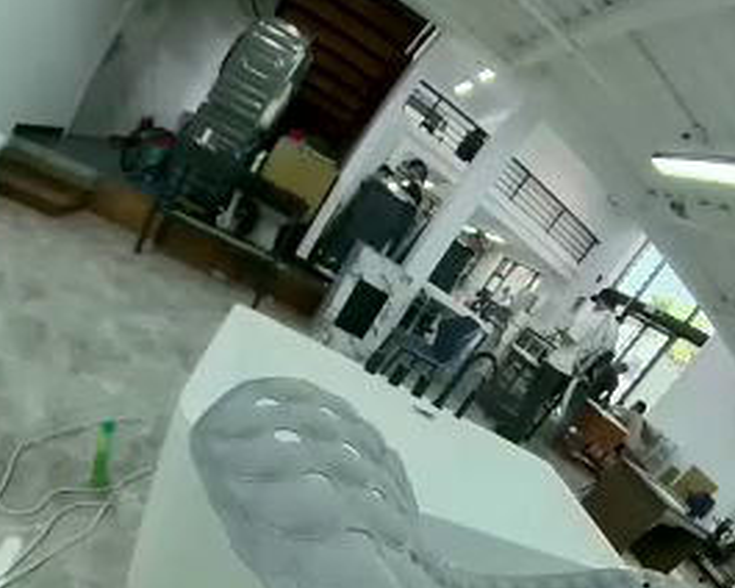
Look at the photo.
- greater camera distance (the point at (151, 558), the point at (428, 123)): The point at (428, 123).
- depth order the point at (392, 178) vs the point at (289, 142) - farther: The point at (392, 178).
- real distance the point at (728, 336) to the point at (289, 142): 5.41 metres.
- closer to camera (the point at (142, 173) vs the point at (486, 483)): The point at (486, 483).
